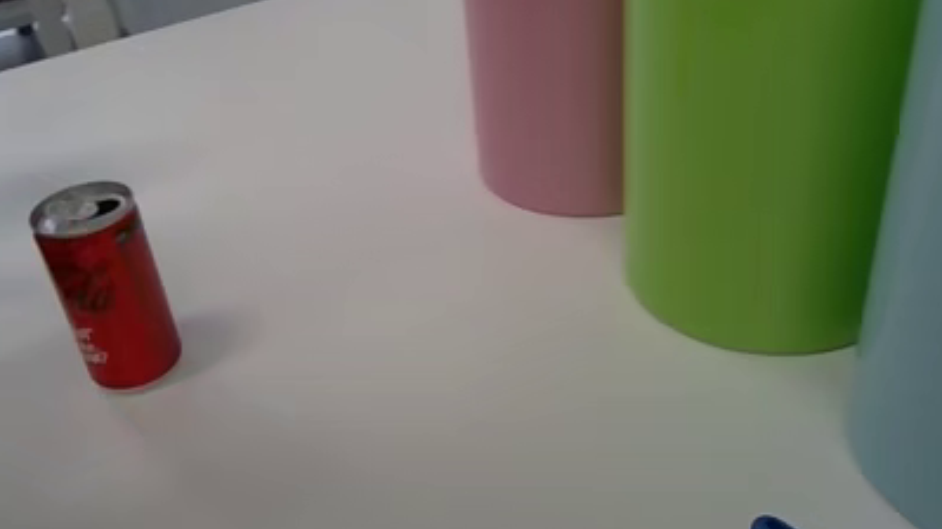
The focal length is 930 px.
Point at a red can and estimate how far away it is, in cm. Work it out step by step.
Location: (100, 256)
Edge pixels: (74, 187), (141, 387)
Span in pixels = sqrt((141 - 74)^2 + (387 - 187)^2) = 211 px
Actual span ≈ 10.9 cm
Distance = focal length * actual span / span in pixels = 930 * 10.9 / 211 = 48.0 cm
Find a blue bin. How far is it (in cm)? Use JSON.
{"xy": [914, 393], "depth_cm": 35.1}
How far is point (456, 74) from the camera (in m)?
0.801
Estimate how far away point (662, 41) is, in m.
0.413
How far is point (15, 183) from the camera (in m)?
0.725
